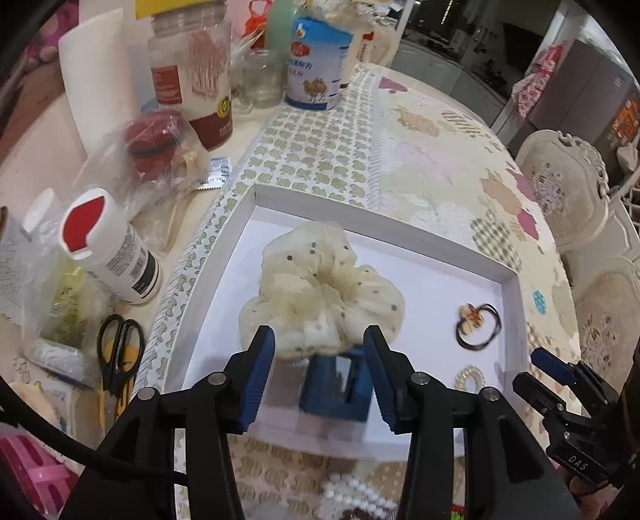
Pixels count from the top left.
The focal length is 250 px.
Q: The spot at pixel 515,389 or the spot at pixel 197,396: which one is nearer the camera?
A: The spot at pixel 197,396.
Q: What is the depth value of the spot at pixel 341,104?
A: 40.2cm.
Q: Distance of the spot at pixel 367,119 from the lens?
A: 38.8cm.
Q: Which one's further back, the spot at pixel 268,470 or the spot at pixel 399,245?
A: The spot at pixel 399,245.
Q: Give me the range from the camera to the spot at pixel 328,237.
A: 20.1cm.
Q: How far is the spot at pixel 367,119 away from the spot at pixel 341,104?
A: 6.4cm.
